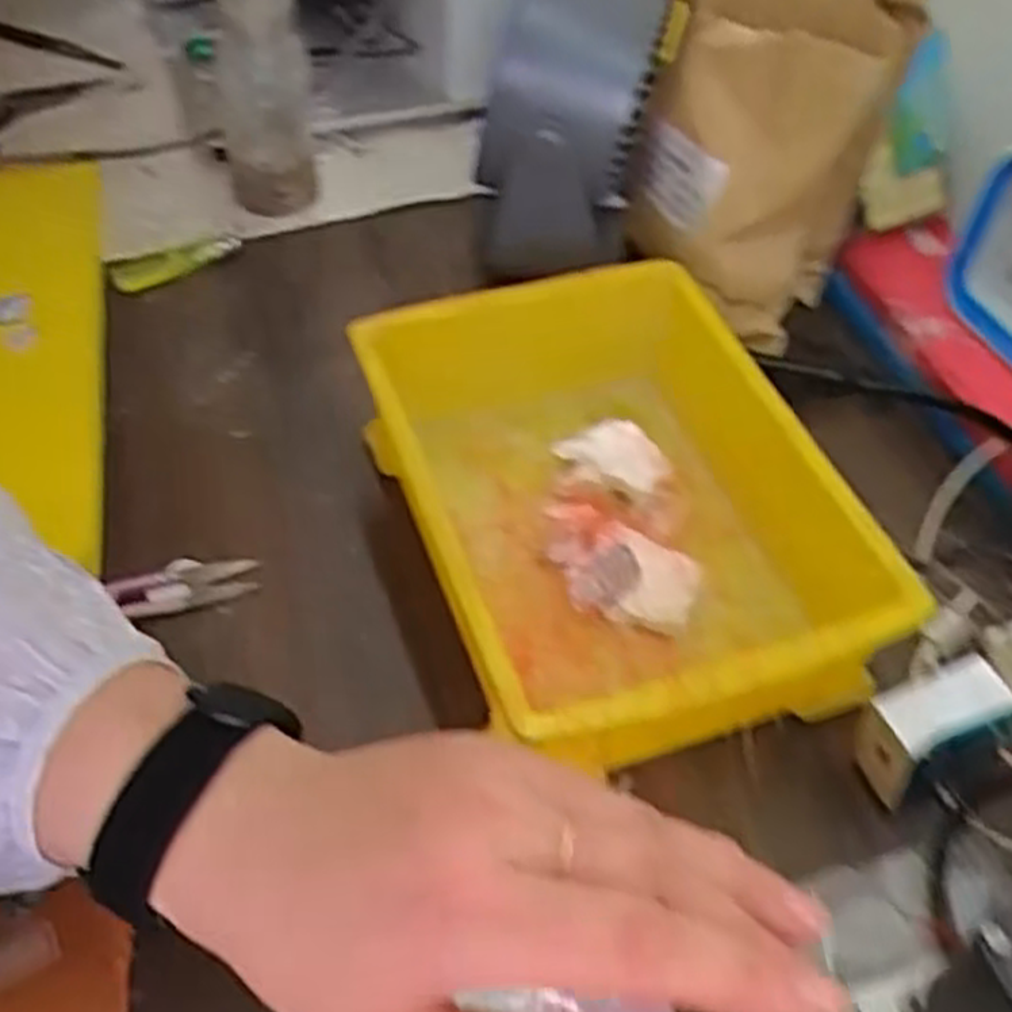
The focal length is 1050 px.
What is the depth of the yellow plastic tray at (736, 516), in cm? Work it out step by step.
Edges: (542, 281), (741, 729)
Actual span ≈ 23.2 cm
Apparent span = sqrt((741 - 542)^2 + (729 - 281)^2) = 490 px
Depth = focal length * actual span / apparent span = 1050 * 23.2 / 490 = 49.7 cm
